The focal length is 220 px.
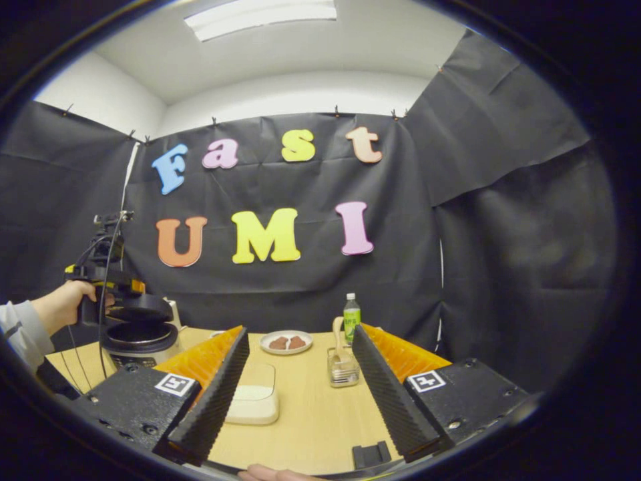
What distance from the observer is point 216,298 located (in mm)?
982

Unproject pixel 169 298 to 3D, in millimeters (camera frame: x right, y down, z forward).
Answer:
(-807, 362, 907)

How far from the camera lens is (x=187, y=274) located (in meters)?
0.96

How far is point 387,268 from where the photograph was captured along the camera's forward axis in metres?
1.06

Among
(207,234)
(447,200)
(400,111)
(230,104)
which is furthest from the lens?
(230,104)

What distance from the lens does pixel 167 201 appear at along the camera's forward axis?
1006 mm

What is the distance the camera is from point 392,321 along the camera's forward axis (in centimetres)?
99.9

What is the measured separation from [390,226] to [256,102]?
1783mm

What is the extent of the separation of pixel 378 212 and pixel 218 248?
87.4 cm

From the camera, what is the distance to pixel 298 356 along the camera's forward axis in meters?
0.62

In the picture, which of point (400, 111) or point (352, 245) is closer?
point (352, 245)

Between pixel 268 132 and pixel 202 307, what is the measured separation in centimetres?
121.3

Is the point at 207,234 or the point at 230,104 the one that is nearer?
the point at 207,234

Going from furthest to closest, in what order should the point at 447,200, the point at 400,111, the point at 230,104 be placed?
the point at 230,104
the point at 400,111
the point at 447,200

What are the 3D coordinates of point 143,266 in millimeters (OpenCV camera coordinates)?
(-986, 161, 890)

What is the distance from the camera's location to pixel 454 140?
0.77 metres

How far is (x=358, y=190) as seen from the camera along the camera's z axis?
113.0 centimetres

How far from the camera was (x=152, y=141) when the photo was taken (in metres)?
1.00

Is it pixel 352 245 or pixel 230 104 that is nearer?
pixel 352 245

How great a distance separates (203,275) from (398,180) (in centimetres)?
122.8

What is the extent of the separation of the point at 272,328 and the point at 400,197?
105.2 centimetres

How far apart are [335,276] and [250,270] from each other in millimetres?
439

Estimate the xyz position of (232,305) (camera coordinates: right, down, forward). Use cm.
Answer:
(-44.8, 38.5, 99.3)
